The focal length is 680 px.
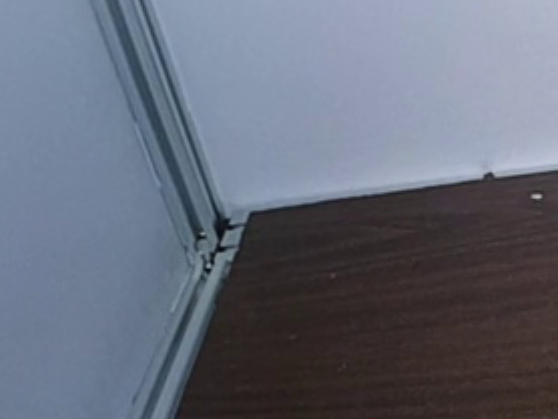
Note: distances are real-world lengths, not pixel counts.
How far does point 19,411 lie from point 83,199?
0.442 ft

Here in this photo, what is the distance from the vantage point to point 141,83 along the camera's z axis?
1.514ft

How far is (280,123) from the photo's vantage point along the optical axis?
49.0 centimetres

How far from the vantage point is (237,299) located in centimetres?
41.2

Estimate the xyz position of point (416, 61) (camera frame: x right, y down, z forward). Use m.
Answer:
(0.094, -0.103, 0.451)

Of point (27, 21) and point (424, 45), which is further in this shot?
point (424, 45)

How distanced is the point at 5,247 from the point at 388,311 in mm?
203

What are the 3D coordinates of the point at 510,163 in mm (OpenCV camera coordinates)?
(168, -35, 471)

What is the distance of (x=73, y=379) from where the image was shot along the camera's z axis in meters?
0.331

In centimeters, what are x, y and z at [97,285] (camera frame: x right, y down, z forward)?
(-10.4, 4.3, 37.4)

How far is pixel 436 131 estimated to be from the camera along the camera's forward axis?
0.472 m

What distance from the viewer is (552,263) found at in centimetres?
35.8

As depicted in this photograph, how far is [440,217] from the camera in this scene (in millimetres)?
433

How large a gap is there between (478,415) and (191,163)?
0.297 meters

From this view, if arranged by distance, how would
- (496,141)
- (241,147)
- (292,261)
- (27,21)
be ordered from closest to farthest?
1. (27,21)
2. (292,261)
3. (496,141)
4. (241,147)

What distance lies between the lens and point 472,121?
46.3 cm

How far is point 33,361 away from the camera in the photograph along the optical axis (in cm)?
30.4

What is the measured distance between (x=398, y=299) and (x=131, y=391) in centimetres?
16.4

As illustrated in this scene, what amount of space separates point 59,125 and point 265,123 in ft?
0.563

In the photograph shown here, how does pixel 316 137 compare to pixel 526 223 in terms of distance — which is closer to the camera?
pixel 526 223

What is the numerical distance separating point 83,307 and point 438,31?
0.288 metres

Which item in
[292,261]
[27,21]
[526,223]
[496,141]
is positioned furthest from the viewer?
[496,141]

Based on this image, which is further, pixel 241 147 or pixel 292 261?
pixel 241 147
